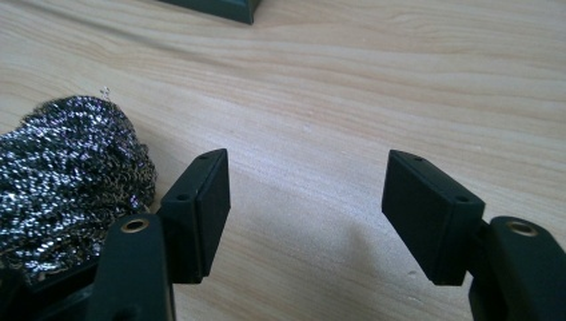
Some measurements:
Input: What's the z-distance of point column 118, row 103 from the camera? (Unit: centimetres) Don't use digits.
Output: sixteen centimetres
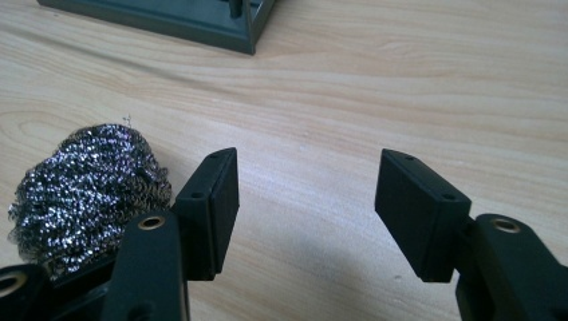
Input: What's the z-distance of point column 402, row 185 from the camera? (Unit: centimetres) Don't use digits.
Output: nine centimetres
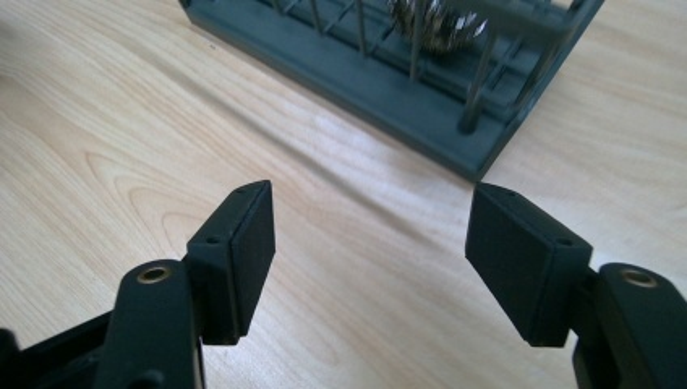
Input: What's the z-distance of point column 490, row 242 from the camera? (Unit: centimetres) Don't use digits.
Output: nine centimetres
